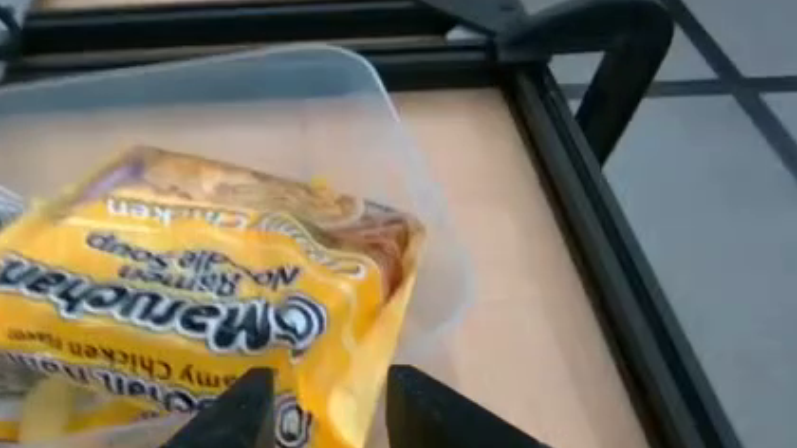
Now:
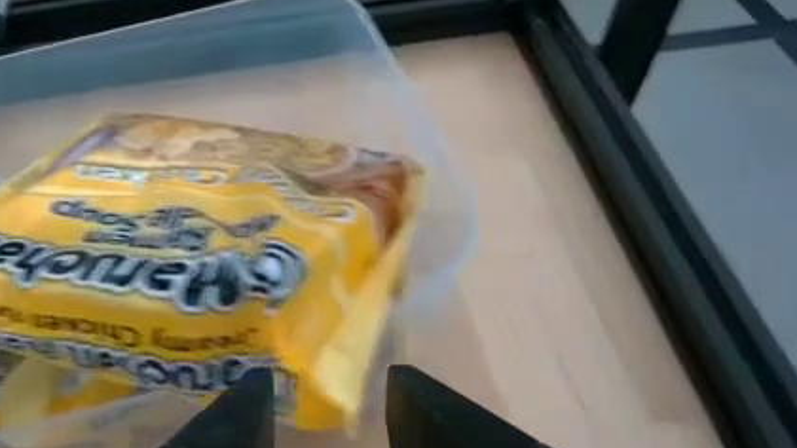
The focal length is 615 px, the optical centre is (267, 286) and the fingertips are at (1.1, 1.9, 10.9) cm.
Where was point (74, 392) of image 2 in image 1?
[93, 409]
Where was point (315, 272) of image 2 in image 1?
[331, 323]
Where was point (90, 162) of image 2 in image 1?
[120, 197]
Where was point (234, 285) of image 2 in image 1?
[261, 332]
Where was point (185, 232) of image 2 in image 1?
[213, 276]
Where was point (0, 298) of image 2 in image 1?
[43, 326]
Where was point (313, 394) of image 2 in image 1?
[324, 431]
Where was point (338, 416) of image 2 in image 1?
out of view
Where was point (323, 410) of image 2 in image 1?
[331, 447]
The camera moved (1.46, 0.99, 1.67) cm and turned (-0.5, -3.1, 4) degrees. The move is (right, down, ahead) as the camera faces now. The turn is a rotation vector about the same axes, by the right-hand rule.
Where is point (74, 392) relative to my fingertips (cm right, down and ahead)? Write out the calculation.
In image 1: (93, 409)
Lens distortion: small
Corrected for the turn = (93, 409) rotated by (0.5, 3.1, -4) degrees = (137, 412)
Shift in x = 137 - 74 = 63 px
Pixels from centre = 137 - 267 = -130 px
Depth = (focal length × move right - pixels from centre × move ahead) / shift = (615 × 1.46 - (-130) × 1.67) / 63 = (897.9 - (-217.1)) / 63 = 1115 / 63 = 17.7 cm
Right of the camera = (x - centre x) × depth / focal length = (74 - 267) × 17.7 / 615 = -5.6 cm
Down from the camera = (y - centre y) × depth / focal length = (392 - 286) × 17.7 / 615 = 3.1 cm
From the fingertips = (right, down, depth) - fingertips = (-5.6, 3.1, 17.7) - (1.1, 1.9, 10.9) = (-6.7, 1.2, 6.8) cm
Would the fingertips close on that exact spot? no
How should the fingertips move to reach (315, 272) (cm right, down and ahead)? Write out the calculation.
In image 1: (331, 323)
Lens distortion: small
Corrected for the turn = (331, 323) rotated by (0.5, 3.1, -4) degrees = (367, 312)
Shift in x = 367 - 315 = 52 px
Pixels from centre = 367 - 267 = 100 px
Depth = (focal length × move right - pixels from centre × move ahead) / shift = (615 × 1.46 - 100 × 1.67) / 52 = (897.9 - 167) / 52 = 730.9 / 52 = 14.1 cm
Right of the camera = (x - centre x) × depth / focal length = (315 - 267) × 14.1 / 615 = 1.1 cm
Down from the camera = (y - centre y) × depth / focal length = (272 - 286) × 14.1 / 615 = -0.3 cm
From the fingertips = (right, down, depth) - fingertips = (1.1, -0.3, 14.1) - (1.1, 1.9, 10.9) = (0.0, -2.2, 3.2) cm
Would the fingertips close on that exact spot? no
